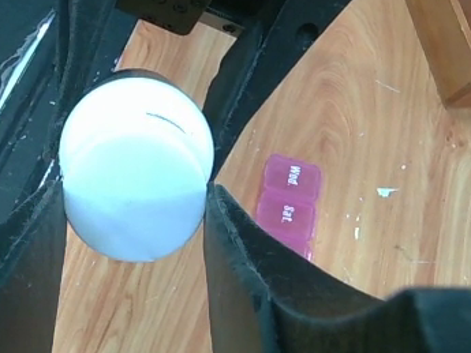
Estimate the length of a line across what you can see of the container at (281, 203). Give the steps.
Real span ≈ 4.0 cm
Edge pixels: (259, 199), (316, 211)
Span in pixels = √((316 - 259)² + (211 - 199)²) = 58 px
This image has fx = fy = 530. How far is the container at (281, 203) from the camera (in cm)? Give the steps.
Distance = focal length · real span / span in pixels = 530 · 4.0 / 58 = 36.6 cm
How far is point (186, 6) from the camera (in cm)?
22.6
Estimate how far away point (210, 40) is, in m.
0.44
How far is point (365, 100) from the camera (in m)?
0.43
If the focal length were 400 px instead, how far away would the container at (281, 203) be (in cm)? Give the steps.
Distance = focal length · real span / span in pixels = 400 · 4.0 / 58 = 27.6 cm
